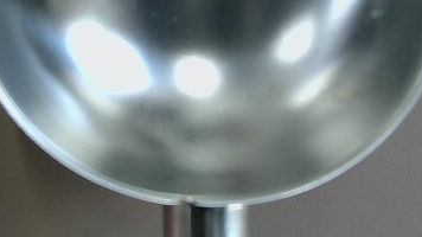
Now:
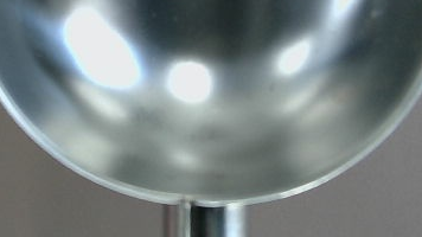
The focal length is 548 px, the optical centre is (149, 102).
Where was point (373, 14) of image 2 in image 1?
moved
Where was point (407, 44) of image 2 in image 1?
moved
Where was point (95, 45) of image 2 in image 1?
moved
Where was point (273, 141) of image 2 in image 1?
moved
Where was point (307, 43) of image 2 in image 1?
moved
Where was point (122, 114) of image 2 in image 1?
moved
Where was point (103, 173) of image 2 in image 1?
moved
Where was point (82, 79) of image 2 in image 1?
moved
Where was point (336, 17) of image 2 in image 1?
moved
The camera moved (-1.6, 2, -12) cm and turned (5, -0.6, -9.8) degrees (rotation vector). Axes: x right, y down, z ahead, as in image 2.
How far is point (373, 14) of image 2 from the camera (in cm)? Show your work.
Match in image 1: it moved, so can't triangulate
Depth by eye: about 12.8 cm
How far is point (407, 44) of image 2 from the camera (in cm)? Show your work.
Match in image 1: it moved, so can't triangulate
Depth by eye: about 12.4 cm
